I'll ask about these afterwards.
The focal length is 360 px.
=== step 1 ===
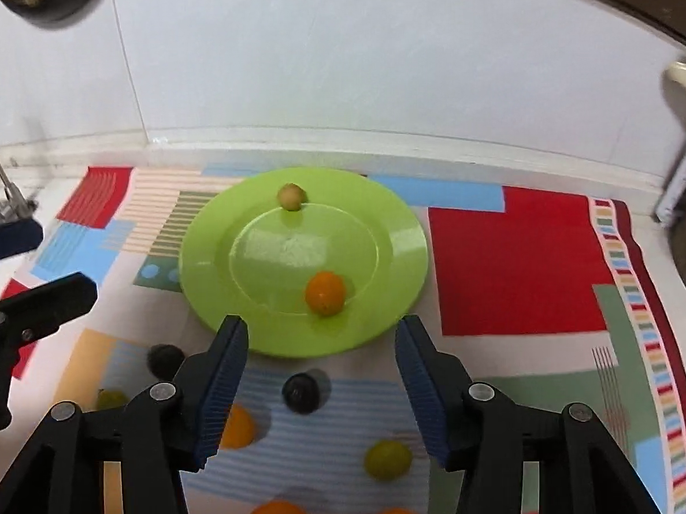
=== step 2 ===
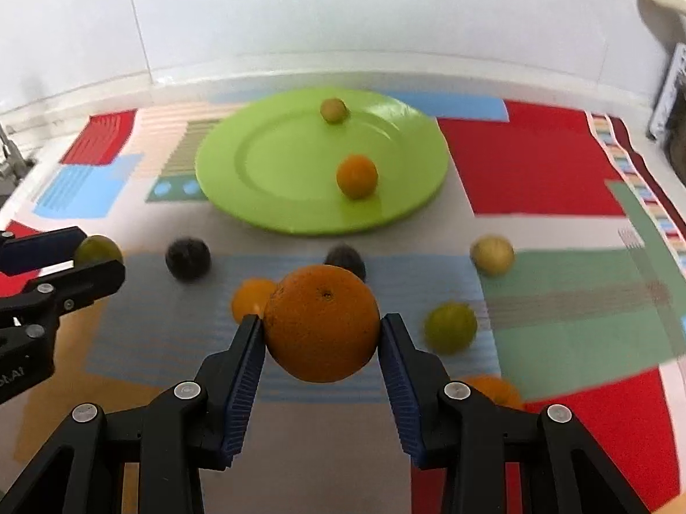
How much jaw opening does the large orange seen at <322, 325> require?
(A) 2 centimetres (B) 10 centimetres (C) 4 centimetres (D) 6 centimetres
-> (C)
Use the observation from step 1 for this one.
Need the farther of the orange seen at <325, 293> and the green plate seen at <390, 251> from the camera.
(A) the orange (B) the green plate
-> (B)
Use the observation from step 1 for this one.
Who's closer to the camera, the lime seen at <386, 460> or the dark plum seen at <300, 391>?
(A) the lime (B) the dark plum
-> (A)
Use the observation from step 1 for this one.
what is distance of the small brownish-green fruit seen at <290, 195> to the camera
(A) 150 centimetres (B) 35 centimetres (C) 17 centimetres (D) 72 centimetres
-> (B)
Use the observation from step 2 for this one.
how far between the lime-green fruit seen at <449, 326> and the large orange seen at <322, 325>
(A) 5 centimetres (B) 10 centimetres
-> (B)
